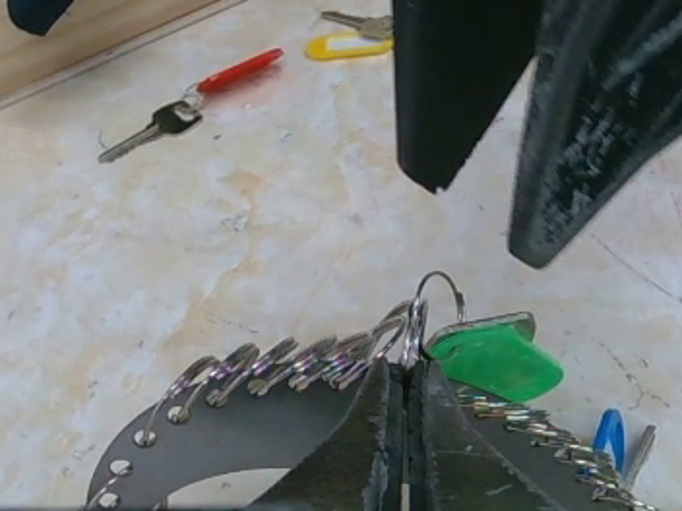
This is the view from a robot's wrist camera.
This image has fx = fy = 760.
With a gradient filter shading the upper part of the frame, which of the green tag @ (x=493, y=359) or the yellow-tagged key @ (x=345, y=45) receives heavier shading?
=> the yellow-tagged key
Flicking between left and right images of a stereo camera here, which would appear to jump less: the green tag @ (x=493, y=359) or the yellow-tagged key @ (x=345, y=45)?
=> the yellow-tagged key
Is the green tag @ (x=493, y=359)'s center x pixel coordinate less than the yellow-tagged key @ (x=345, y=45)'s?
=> no
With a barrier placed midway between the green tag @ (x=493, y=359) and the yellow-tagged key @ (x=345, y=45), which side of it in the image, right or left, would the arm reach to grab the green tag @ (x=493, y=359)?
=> right
